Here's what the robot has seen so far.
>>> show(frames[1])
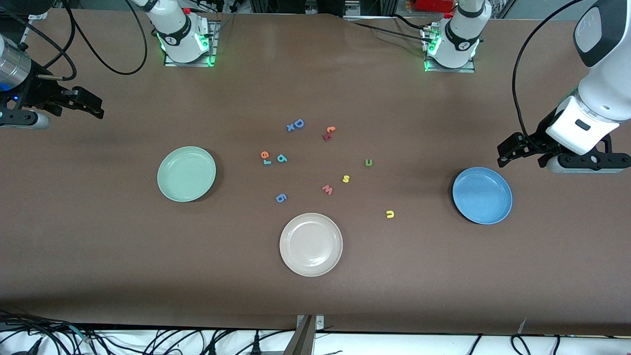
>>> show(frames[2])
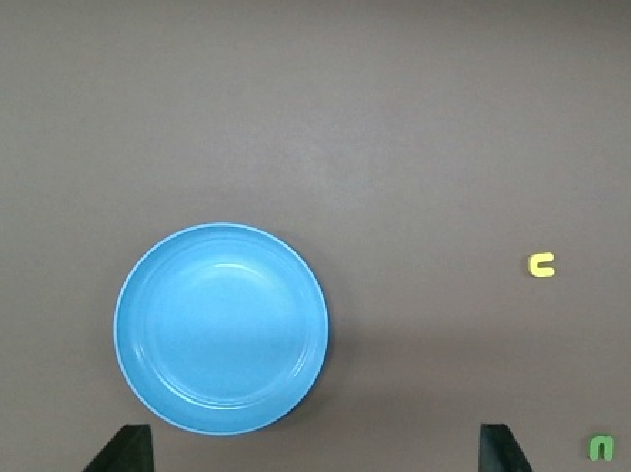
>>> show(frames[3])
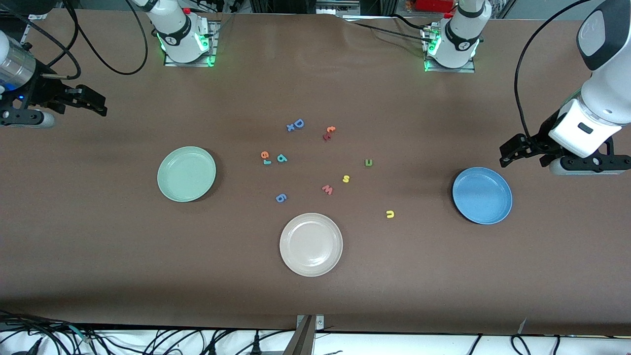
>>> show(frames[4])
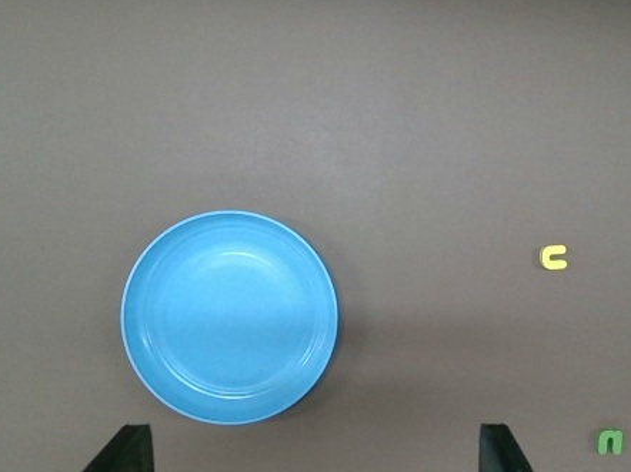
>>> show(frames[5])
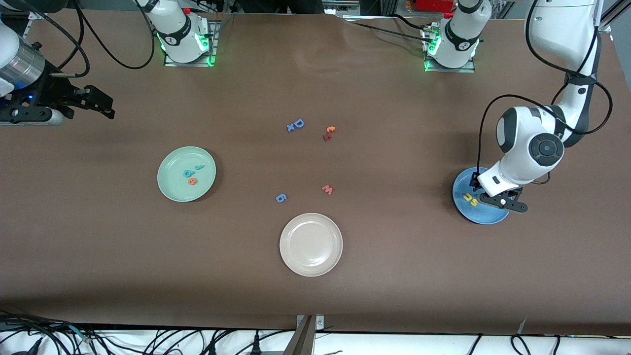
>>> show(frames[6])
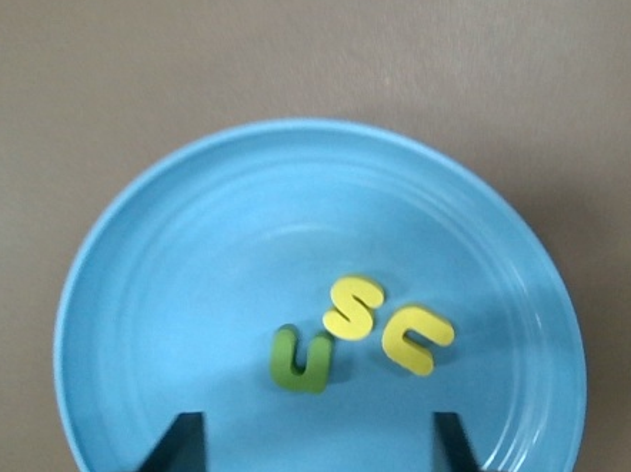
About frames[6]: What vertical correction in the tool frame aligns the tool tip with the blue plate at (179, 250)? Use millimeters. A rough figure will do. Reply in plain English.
In gripper coordinates, the vertical delta from the gripper's pointing axis to the blue plate at (179, 250) is 48 millimeters up.
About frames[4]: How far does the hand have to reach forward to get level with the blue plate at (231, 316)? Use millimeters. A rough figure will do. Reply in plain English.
Ignoring sideways offset, the blue plate at (231, 316) is ahead of the fingertips along the approach axis by 357 millimeters.
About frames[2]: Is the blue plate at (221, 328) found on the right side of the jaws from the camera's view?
nope
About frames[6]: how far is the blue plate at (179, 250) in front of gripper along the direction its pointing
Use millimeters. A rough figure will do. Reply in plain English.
The gripper's remaining advance to be level with the blue plate at (179, 250) is 59 millimeters.
